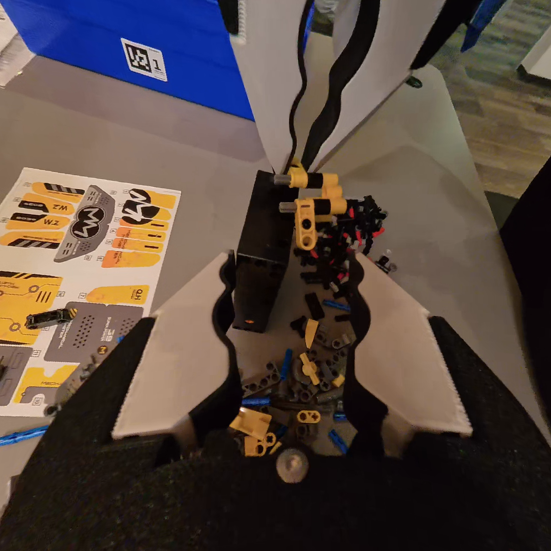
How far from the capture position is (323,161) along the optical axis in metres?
0.136

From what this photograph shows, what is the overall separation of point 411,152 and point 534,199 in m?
0.151

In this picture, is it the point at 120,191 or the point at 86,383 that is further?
the point at 120,191

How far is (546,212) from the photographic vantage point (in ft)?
0.813

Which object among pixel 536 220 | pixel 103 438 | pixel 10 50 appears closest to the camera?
pixel 103 438

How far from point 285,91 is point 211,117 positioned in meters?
0.269

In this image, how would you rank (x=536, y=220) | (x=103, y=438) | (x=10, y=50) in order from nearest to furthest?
(x=103, y=438), (x=536, y=220), (x=10, y=50)

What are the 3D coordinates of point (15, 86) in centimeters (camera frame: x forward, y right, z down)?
(31.2, -25.8, -18.9)

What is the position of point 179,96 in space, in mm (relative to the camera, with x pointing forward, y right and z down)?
(339, -106, -203)

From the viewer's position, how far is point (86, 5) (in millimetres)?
280

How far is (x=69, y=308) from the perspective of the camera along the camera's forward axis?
0.213 m

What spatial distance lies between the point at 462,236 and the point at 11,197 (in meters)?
0.424

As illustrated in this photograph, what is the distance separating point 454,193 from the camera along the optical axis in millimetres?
338

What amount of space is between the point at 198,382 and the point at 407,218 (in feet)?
0.982

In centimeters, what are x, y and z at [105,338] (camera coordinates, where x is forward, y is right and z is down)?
(20.6, -11.6, 4.4)

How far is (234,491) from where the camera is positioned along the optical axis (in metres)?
0.048

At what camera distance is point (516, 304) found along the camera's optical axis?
0.270 meters

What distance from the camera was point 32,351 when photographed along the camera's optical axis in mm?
197

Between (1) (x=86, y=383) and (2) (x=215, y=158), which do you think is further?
(2) (x=215, y=158)

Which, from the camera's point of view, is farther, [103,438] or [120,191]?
[120,191]

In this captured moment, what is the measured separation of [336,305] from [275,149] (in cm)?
14.5

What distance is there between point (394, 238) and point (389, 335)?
0.762 feet

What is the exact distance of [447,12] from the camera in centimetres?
8.7
